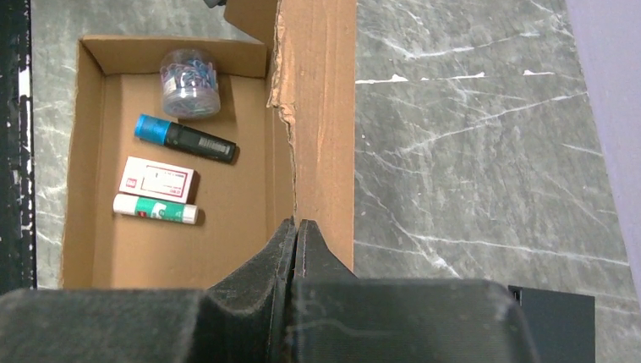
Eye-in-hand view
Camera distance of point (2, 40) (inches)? Roughly 15 in.
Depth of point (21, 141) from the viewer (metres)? Roughly 0.38 m.
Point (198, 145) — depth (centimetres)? Roughly 39 cm.
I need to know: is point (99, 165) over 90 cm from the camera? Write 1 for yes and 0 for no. 0
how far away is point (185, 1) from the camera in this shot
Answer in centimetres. Roughly 43 cm.
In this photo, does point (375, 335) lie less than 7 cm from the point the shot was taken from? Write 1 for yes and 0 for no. 1
